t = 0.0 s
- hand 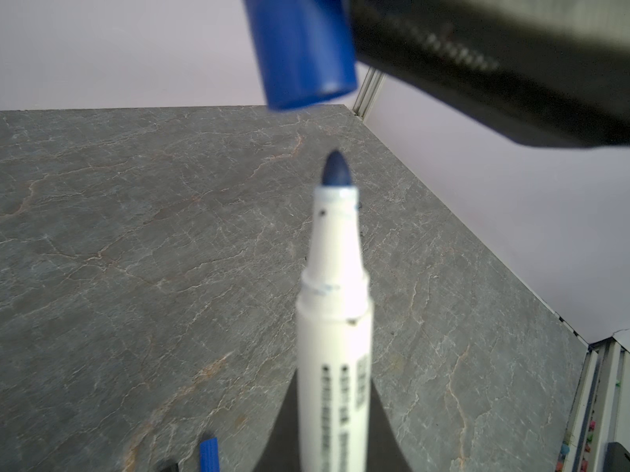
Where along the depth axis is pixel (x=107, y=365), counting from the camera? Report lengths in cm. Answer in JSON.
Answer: {"answer_cm": 23.5}
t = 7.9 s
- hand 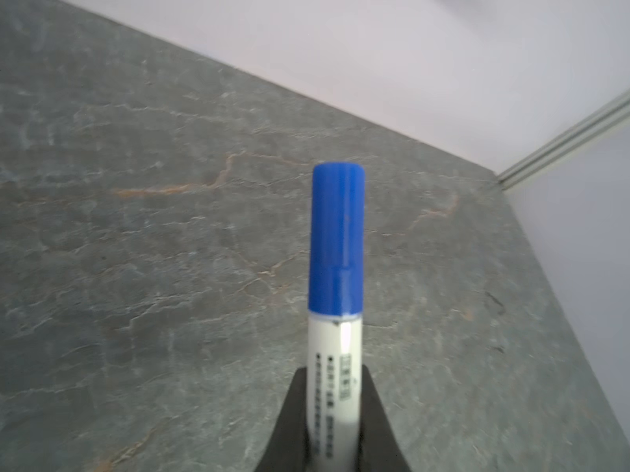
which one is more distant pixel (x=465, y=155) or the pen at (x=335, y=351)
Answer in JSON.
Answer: {"answer": "pixel (x=465, y=155)"}
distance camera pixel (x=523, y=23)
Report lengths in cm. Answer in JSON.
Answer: {"answer_cm": 34.1}
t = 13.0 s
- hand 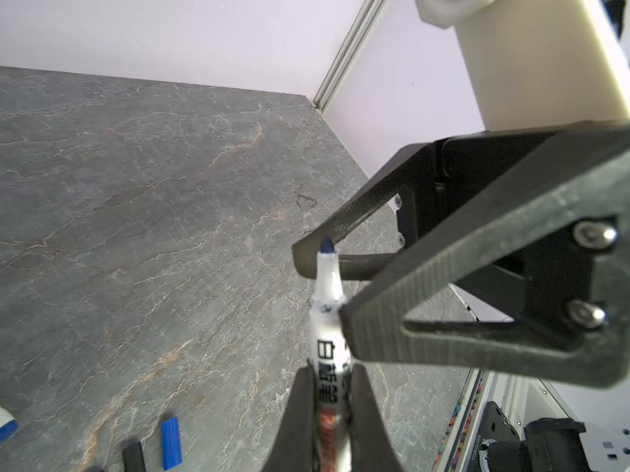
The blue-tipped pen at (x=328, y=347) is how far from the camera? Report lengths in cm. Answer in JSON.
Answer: {"answer_cm": 8.6}
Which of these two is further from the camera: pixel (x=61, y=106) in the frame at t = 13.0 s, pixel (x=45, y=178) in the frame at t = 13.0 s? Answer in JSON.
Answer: {"answer": "pixel (x=61, y=106) in the frame at t = 13.0 s"}
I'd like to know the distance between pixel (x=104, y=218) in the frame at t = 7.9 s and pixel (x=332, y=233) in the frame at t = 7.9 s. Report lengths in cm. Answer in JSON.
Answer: {"answer_cm": 20.7}
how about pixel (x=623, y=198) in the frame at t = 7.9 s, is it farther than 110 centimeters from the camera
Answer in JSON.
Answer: {"answer": false}
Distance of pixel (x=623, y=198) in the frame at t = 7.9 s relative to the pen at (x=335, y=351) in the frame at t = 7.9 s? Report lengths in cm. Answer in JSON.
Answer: {"answer_cm": 71.7}
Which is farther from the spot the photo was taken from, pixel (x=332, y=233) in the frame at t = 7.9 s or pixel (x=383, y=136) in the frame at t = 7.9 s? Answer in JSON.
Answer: {"answer": "pixel (x=383, y=136) in the frame at t = 7.9 s"}
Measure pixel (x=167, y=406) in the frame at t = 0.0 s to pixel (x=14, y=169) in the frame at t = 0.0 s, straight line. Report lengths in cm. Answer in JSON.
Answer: {"answer_cm": 30.7}
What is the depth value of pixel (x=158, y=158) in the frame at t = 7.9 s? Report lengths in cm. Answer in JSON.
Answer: {"answer_cm": 23.7}
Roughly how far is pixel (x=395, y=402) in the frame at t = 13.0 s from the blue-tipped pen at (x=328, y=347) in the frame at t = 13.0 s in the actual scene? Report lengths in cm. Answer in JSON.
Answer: {"answer_cm": 35.7}
